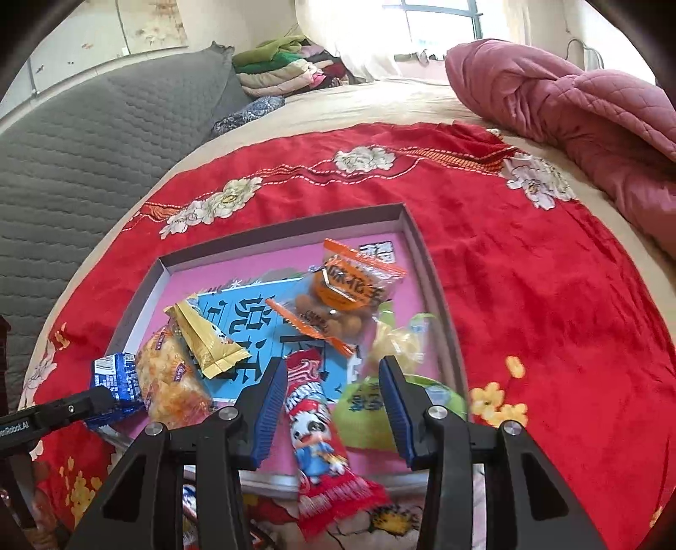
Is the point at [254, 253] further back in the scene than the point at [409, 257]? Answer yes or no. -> yes
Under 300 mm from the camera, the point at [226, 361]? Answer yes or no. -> yes
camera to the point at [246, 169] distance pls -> ~437 mm
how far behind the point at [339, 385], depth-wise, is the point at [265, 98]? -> ~880 mm
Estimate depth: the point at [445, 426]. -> ~68 mm
